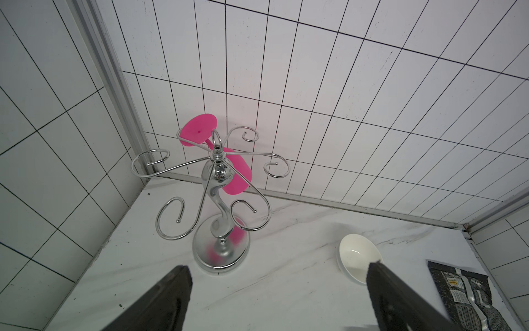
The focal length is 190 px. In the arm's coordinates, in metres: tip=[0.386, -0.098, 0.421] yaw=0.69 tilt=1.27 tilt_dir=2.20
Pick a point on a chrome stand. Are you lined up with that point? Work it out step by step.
Chrome stand: at (221, 240)
Going straight down, the gripper lands: below the image
Gap right in the image ~ -0.056 m
Gap up in the image ~ 0.180 m
Image right, in the arm's axes = (cos(yaw), sin(yaw)) = (cos(0.69), sin(0.69)) = (0.771, 0.637)
Image up, in the arm's axes = (-sin(yaw), cos(yaw)) = (-0.637, 0.771)
Move = gap right * image right + gap up * image up = -0.056 * (0.771, 0.637) + 0.180 * (-0.637, 0.771) = (-0.158, 0.103) m
Goal = tip + move = (0.386, -0.098) + (-0.158, 0.103) = (0.228, 0.005) m
Distance to move = sqrt((-0.158)**2 + 0.103**2) = 0.189 m
Lined up (within 0.02 m)? 0.189 >= 0.02, so no
